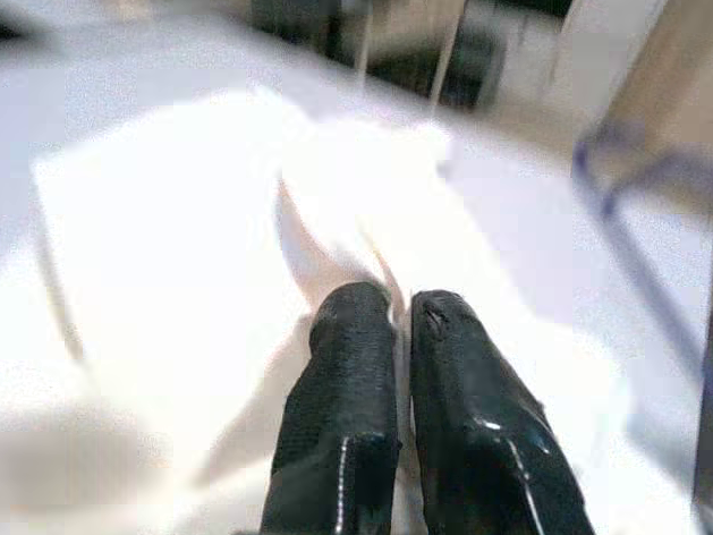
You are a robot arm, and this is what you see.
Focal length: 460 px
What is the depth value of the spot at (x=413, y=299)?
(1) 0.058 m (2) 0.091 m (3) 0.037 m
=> 2
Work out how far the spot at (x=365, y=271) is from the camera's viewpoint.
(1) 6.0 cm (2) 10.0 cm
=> 2
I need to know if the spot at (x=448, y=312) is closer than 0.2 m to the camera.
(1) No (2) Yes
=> 2
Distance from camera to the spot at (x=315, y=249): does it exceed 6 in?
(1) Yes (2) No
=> 2
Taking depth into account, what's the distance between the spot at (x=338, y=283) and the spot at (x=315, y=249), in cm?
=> 1.0 cm.
